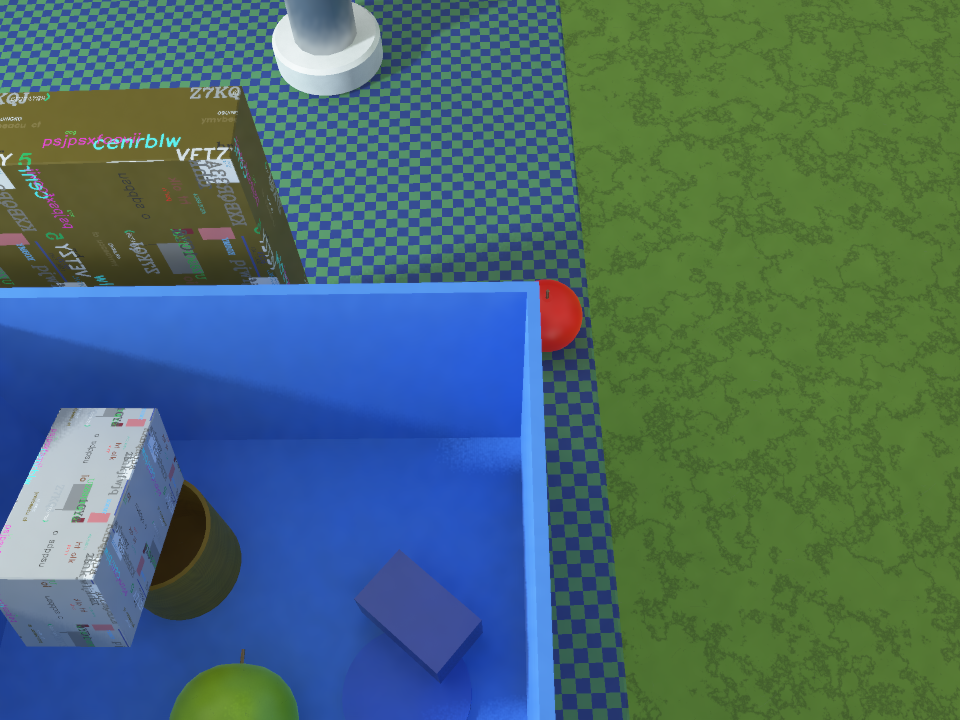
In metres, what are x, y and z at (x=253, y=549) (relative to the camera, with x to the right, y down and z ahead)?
(-0.174, 0.145, 0.697)

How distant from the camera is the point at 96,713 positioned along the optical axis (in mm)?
642

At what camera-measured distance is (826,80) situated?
5.977ft

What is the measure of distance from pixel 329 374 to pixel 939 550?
3.635ft

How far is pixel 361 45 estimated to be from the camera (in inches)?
35.82

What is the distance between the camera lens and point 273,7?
0.99 m

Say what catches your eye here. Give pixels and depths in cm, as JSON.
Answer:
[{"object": "block", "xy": [419, 615], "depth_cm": 62.6}]

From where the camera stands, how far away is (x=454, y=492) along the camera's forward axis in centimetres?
71.5

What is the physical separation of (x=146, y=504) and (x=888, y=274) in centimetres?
140.7

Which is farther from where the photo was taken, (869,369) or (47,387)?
(869,369)

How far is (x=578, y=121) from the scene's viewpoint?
5.853ft

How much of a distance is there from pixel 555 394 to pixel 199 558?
1.017 feet

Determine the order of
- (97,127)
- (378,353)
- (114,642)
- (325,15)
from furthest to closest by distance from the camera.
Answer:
(325,15) → (378,353) → (114,642) → (97,127)

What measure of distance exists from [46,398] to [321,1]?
0.44 m

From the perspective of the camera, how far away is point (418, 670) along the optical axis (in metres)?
0.65

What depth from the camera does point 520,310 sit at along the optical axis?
1.853 feet

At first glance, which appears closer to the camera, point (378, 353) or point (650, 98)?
point (378, 353)

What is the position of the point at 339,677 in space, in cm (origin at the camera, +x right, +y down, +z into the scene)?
(-10.1, 22.7, 65.0)
